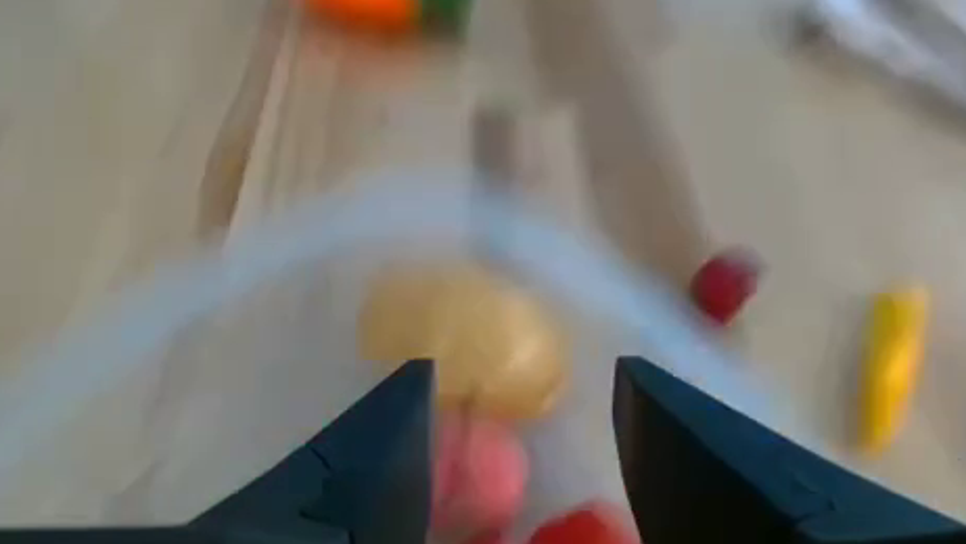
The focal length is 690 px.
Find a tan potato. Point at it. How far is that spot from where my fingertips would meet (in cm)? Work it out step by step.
Where the fingertips would meet: at (535, 389), depth ≈ 10.9 cm
Tan potato: at (448, 312), depth ≈ 17.3 cm
Forward = object depth - fingertip depth = 17.3 - 10.9 = 6.4 cm
Right of the fingertips ≈ -1.6 cm
Down from the fingertips ≈ -0.8 cm
Distance = √(forward² + right² + down²) = √(6.4² + (-1.6)² + (-0.8)²) = 6.6 cm
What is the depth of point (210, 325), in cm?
21.8
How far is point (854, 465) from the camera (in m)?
0.20
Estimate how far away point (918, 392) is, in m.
0.21
